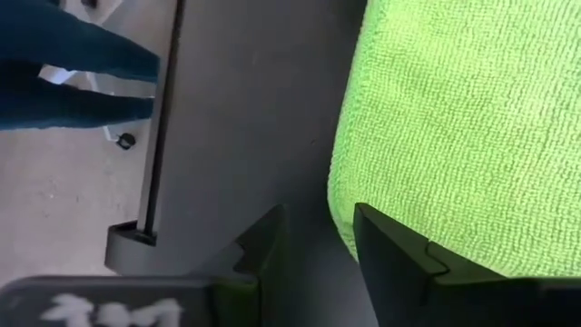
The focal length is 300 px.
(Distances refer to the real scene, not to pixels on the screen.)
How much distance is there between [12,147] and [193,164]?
1.768 m

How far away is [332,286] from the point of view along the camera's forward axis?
0.465 ft

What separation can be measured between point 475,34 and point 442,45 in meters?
0.013

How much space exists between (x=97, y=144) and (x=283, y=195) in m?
1.349

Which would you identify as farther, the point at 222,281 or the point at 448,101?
the point at 448,101

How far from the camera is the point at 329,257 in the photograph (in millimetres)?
142

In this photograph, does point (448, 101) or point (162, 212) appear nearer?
point (448, 101)

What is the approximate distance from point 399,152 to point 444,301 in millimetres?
86

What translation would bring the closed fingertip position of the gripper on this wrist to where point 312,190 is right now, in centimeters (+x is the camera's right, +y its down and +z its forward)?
(0.0, -0.7, 3.6)

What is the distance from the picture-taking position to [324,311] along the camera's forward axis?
14.3 cm

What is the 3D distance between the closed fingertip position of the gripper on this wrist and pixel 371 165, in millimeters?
40

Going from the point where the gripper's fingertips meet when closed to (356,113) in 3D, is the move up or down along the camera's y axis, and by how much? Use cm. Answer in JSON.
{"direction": "up", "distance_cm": 4.2}

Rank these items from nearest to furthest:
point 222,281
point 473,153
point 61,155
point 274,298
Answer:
point 222,281 → point 274,298 → point 473,153 → point 61,155

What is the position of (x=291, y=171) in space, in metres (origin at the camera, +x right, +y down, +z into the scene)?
(0.000, 0.003, 0.148)

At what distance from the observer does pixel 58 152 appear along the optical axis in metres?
1.293

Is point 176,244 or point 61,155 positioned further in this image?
point 61,155

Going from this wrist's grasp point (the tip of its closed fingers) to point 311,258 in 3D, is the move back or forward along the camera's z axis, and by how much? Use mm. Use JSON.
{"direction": "forward", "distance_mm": 36}

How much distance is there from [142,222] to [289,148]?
0.342 feet

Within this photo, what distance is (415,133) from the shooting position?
12.9 centimetres

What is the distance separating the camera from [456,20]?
124mm

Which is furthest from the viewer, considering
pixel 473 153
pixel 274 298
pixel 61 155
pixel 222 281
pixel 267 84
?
pixel 61 155

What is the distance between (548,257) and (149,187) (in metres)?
0.197

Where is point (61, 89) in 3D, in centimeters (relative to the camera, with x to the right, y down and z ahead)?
(-57.1, -19.0, 71.9)

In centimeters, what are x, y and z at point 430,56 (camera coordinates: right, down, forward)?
(6.0, -4.7, 12.7)

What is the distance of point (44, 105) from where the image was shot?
66.7 cm

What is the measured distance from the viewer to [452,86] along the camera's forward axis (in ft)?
0.407

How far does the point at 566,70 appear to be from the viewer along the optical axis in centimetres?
11.3
